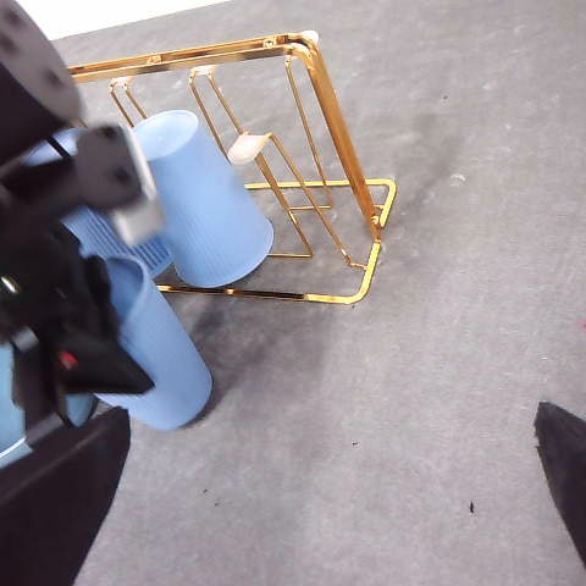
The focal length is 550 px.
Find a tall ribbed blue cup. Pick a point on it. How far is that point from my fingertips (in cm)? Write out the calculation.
Where the fingertips would meet: pixel (336, 423), depth ≈ 12.3 cm
Tall ribbed blue cup: pixel (217, 231), depth ≈ 38.3 cm
Forward = object depth − fingertip depth = 38.3 − 12.3 = 26.0 cm
Right of the fingertips ≈ -8.0 cm
Down from the fingertips ≈ -7.2 cm
Distance = √(forward² + right² + down²) = √(26.0² + (-8.0)² + (-7.2)²) = 28.1 cm
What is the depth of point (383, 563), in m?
0.301
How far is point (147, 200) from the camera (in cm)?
24.6
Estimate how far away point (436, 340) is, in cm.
37.0
